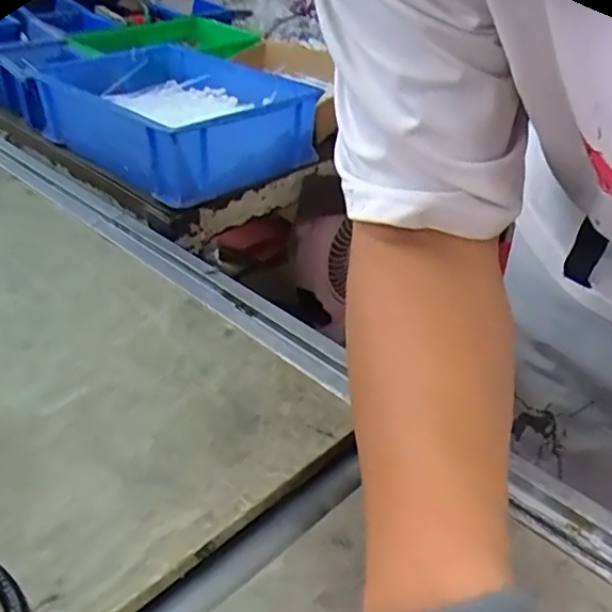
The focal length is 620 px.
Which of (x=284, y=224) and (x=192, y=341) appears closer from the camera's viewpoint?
(x=192, y=341)

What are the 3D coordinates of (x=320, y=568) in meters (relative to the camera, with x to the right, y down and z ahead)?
(0.007, 0.132, 0.310)

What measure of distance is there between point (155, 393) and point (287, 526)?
13.4 centimetres

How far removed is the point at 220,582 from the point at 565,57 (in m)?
0.30

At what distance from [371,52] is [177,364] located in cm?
25.0

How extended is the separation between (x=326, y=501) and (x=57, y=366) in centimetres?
21.5

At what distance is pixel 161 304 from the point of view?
494 mm

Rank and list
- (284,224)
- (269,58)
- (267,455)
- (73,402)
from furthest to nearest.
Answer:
(284,224) > (269,58) > (73,402) > (267,455)

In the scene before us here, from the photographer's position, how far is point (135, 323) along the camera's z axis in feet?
1.58

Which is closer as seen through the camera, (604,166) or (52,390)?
(604,166)

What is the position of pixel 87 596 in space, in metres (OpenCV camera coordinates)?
(-0.106, 0.141, 0.300)

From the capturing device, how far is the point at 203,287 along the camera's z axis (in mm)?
509

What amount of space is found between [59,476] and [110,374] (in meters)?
0.09

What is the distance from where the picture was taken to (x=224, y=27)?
1030mm

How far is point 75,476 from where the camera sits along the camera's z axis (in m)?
0.36

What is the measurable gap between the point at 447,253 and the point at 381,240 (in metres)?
0.04

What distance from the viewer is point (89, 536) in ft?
1.08

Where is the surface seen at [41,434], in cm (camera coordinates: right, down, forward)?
(-16.3, 7.9, 38.0)

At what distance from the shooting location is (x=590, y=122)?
27.2cm

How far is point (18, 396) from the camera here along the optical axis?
40.2 cm

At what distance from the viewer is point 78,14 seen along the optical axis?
36.49 inches

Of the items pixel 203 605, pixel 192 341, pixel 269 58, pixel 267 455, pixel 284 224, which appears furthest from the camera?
pixel 284 224

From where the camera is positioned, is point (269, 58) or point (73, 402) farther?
point (269, 58)
